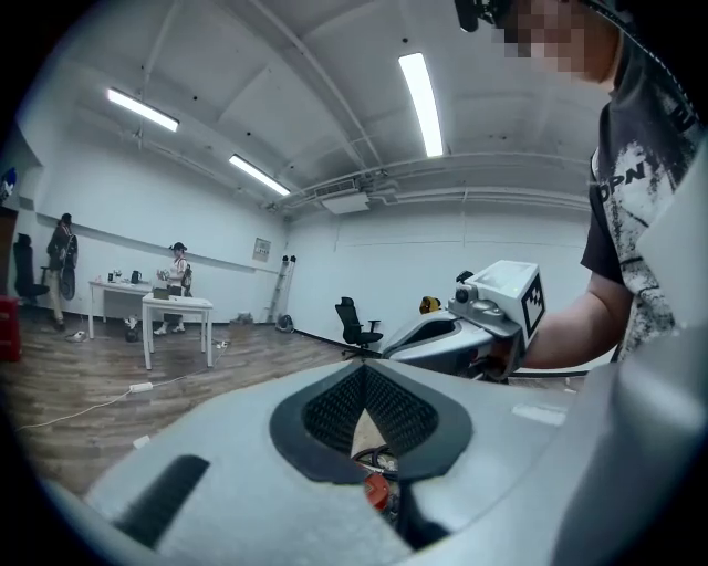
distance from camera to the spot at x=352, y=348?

About 10.4 feet from the camera.

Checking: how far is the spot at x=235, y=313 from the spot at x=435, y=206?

About 16.3 feet, straight-line.

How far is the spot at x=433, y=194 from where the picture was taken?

The camera is 7.6 feet from the spot at x=433, y=194.

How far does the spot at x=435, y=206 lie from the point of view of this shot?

Roughly 9.3 feet from the viewpoint.

